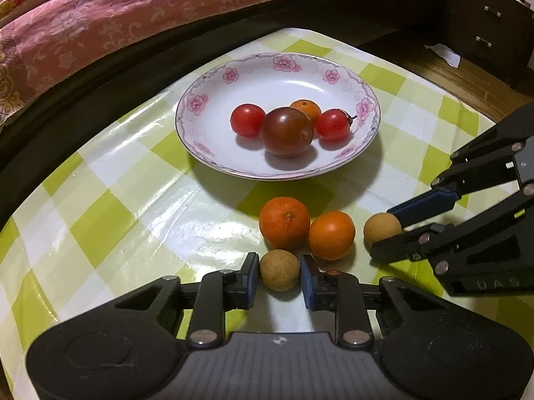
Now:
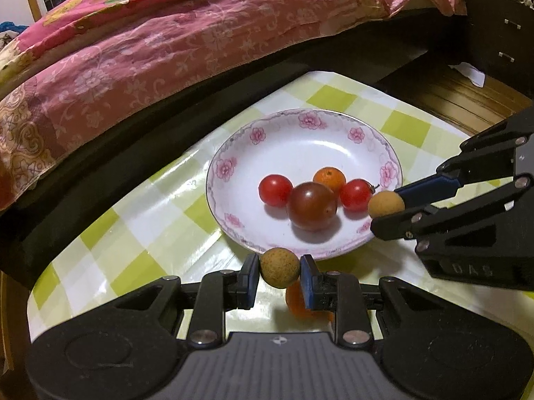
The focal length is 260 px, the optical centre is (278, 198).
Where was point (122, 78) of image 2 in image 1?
[99, 19]
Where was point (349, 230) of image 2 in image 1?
[326, 158]
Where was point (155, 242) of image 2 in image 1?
[119, 181]
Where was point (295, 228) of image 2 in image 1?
[268, 155]
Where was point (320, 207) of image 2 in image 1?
[295, 130]
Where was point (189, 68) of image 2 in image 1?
[165, 13]
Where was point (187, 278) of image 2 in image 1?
[150, 216]
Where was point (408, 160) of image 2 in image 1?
[385, 103]
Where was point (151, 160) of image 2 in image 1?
[120, 103]
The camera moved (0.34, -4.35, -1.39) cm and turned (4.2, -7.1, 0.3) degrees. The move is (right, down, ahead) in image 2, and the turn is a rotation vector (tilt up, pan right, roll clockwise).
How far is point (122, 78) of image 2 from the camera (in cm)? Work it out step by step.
Match in image 1: (99, 19)
Lens distortion: too large to triangulate
Depth ≈ 22.1 cm
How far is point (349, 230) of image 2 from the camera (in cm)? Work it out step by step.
Match in image 1: (326, 158)
Lens distortion: small
Corrected for the turn = (326, 158) rotated by (-4.2, 7.1, -0.3) degrees = (360, 176)
Parallax in y = 176 − 230 = -54 px
Pixels from centre = 176 − 198 = -22 px
Depth = (focal length × move down − pixels from centre × move ahead) ÷ parallax = (260 × (-4.35) − (-22) × (-1.39)) ÷ (-54) = (-1131 − 30.58) ÷ (-54) = -1161.58 ÷ (-54) = 21.5 cm
